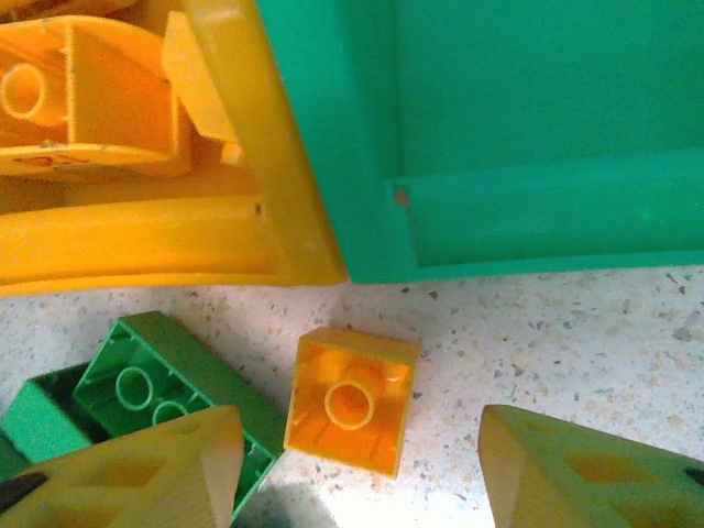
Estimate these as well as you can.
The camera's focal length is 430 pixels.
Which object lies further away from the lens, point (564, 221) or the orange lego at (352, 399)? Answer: the orange lego at (352, 399)
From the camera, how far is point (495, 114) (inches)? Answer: 4.7 in
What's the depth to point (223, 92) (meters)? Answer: 0.066 m
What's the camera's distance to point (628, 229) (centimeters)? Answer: 8.2 cm
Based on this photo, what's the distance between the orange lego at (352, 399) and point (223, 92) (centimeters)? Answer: 8.3 cm
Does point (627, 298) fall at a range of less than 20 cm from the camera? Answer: yes
